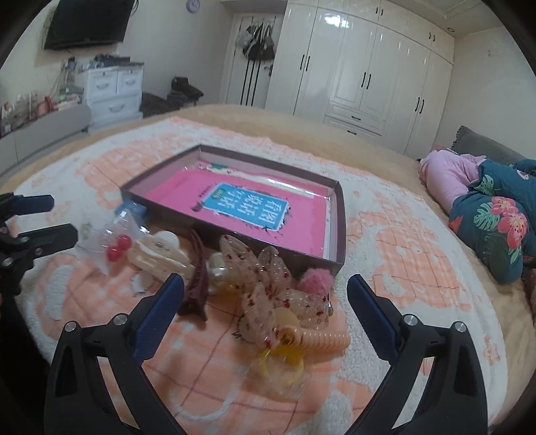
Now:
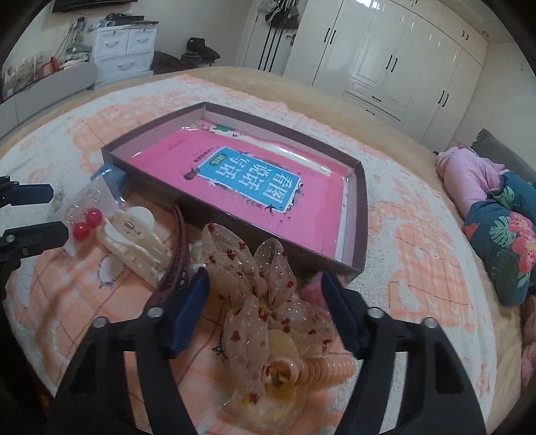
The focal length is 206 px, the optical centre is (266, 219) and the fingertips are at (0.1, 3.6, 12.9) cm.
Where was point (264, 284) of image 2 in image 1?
[267, 277]
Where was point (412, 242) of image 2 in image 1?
[393, 242]
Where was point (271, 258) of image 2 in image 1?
[270, 260]
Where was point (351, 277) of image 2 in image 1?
[336, 270]
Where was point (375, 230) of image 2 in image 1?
[357, 236]
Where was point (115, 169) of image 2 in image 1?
[136, 205]
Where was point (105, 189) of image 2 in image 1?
[131, 220]
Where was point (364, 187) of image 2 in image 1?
[343, 203]
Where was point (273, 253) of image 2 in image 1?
[271, 256]
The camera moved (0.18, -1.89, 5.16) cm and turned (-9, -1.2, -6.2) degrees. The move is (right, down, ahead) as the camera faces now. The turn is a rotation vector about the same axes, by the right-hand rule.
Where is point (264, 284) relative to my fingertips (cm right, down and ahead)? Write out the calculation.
In image 1: (267, 277)
Lens distortion: small
Without the rotation = (267, 277) rotated by (9, 1.2, 6.2) degrees = (267, 243)
Shift in y = 243 - 284 = -41 px
Pixels from centre = 243 - 219 = 24 px
Depth = (focal length * move down - pixels from centre * move ahead) / shift = (206 * (-1.89) - 24 * 5.16) / (-41) = (-389.34 - 123.84) / (-41) = -513.18 / (-41) = 12.5 cm
Right of the camera ~ -0.1 cm
Down from the camera ~ 4.1 cm
Offset = (right, down, depth) - fingertips = (-0.1, 4.1, 12.5) - (0.1, 3.6, 12.9) = (-0.2, 0.5, -0.4) cm
Would the fingertips close on that exact spot? yes
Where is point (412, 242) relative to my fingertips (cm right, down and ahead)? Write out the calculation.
In image 1: (393, 242)
Lens distortion: too large to triangulate
Depth by eye ~ 25.8 cm
Right of the camera ~ 22.6 cm
Down from the camera ~ 3.4 cm
Offset = (right, down, depth) - fingertips = (22.6, 3.4, 25.8) - (0.1, 3.6, 12.9) = (22.5, -0.2, 12.9) cm
Would the fingertips close on that exact spot? no
